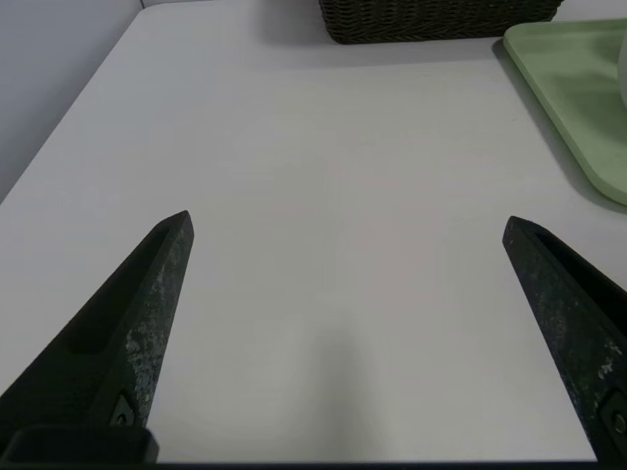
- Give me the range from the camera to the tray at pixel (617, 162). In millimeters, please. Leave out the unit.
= 294
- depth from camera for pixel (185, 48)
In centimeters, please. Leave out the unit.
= 47.7
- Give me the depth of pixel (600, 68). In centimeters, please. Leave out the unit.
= 37.8
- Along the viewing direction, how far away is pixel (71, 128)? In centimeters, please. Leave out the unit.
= 38.1
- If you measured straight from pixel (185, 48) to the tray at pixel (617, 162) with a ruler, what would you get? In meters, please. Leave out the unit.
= 0.435
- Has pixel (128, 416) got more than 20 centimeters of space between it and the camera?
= no
